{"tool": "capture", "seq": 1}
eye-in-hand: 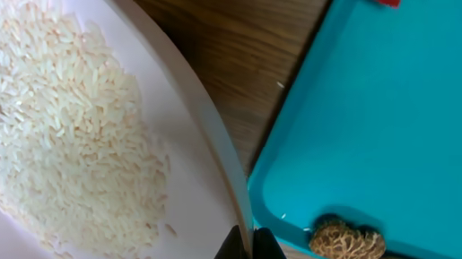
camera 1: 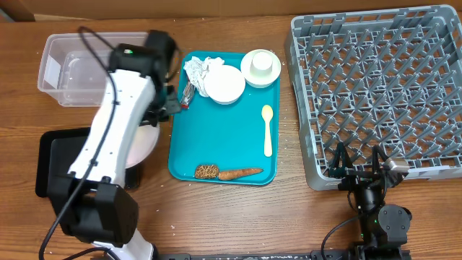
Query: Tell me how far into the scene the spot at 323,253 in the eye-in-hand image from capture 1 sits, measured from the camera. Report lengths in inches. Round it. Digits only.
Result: 10
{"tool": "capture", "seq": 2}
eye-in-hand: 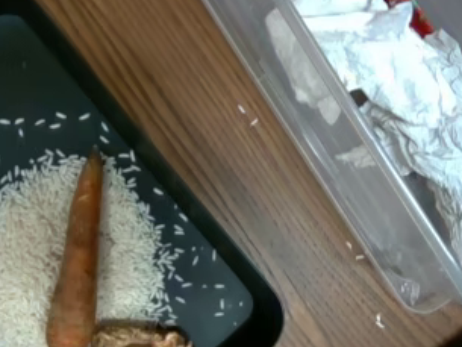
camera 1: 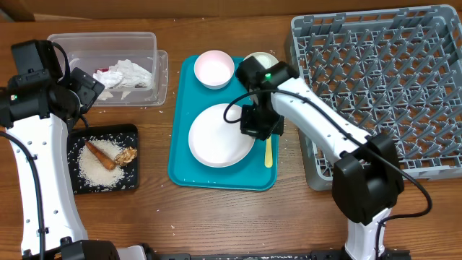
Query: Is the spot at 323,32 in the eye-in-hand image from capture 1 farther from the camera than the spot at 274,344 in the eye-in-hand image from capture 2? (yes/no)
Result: no
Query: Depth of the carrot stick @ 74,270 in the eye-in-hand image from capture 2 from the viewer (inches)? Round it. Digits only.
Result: 11
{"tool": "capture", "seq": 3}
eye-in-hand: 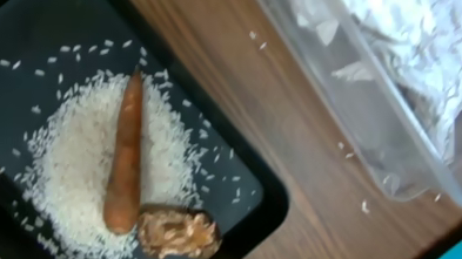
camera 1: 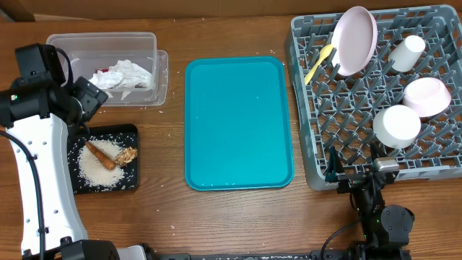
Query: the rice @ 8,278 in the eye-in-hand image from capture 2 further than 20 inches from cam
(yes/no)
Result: no
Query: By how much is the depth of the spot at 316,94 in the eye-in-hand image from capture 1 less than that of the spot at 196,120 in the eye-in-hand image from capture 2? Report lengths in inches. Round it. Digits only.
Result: 4
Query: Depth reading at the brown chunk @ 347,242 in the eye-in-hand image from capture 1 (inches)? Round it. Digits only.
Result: 10
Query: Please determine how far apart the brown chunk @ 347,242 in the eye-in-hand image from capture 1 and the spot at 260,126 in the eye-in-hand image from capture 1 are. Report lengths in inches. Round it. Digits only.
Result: 5
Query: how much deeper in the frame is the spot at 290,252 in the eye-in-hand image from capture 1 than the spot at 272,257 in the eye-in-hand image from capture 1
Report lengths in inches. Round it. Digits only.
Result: 9
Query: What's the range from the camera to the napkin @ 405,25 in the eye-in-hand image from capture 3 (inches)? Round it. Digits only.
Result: 11
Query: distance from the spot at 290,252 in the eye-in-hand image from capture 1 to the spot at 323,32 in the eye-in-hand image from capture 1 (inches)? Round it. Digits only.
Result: 8
